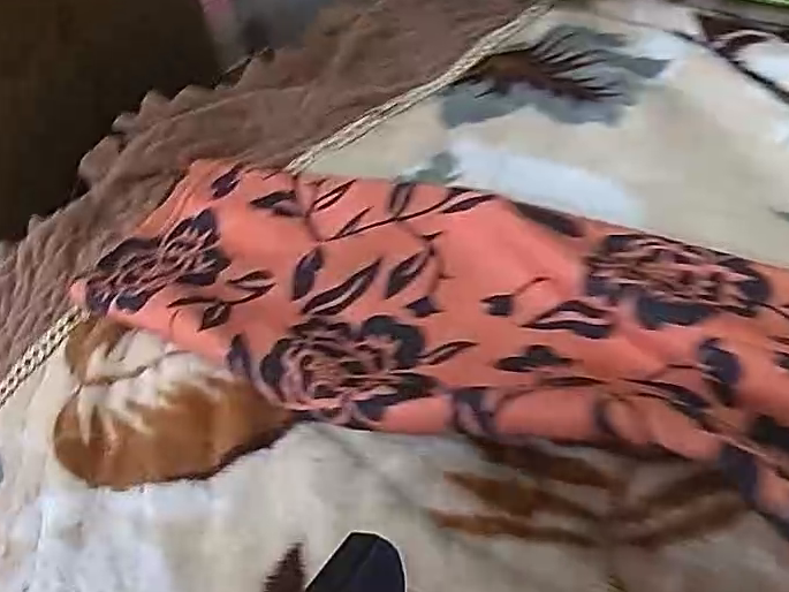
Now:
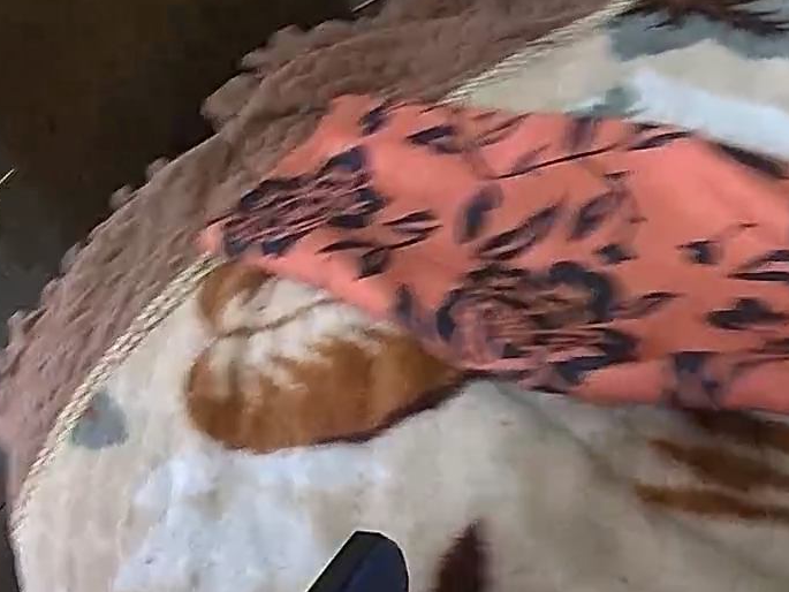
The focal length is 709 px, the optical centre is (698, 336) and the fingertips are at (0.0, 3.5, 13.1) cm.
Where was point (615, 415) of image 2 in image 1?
[415, 451]
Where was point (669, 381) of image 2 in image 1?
[456, 416]
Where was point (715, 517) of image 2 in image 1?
[498, 538]
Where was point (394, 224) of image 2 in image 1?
[235, 282]
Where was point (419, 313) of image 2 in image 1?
[248, 361]
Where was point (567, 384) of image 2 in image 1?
[368, 420]
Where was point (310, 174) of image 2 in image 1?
[165, 235]
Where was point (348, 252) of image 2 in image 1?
[193, 307]
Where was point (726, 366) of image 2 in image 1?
[497, 397]
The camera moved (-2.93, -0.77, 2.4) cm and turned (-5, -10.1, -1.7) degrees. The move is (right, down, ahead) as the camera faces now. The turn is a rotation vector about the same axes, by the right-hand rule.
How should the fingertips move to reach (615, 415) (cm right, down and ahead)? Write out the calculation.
In image 1: (415, 451)
Lens distortion: too large to triangulate
Depth by eye ≈ 21.1 cm
Right of the camera = (x − centre x) × depth / focal length = (615 − 698) × 21.1 / 709 = -2.5 cm
Down from the camera = (y − centre y) × depth / focal length = (415 − 336) × 21.1 / 709 = 2.4 cm
From the fingertips = (right, down, depth) − fingertips = (-2.5, 2.4, 21.1) − (0.0, 3.5, 13.1) = (-2.5, -1.1, 8.0) cm
If I closed now, would that point be between the fingertips? no
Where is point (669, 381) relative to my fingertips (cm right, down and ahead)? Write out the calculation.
In image 1: (456, 416)
Lens distortion: too large to triangulate
Depth by eye ≈ 18.6 cm
Right of the camera = (x − centre x) × depth / focal length = (669 − 698) × 18.6 / 709 = -0.8 cm
Down from the camera = (y − centre y) × depth / focal length = (381 − 336) × 18.6 / 709 = 1.2 cm
From the fingertips = (right, down, depth) − fingertips = (-0.8, 1.2, 18.6) − (0.0, 3.5, 13.1) = (-0.8, -2.3, 5.5) cm
If I closed now, would that point be between the fingertips? no
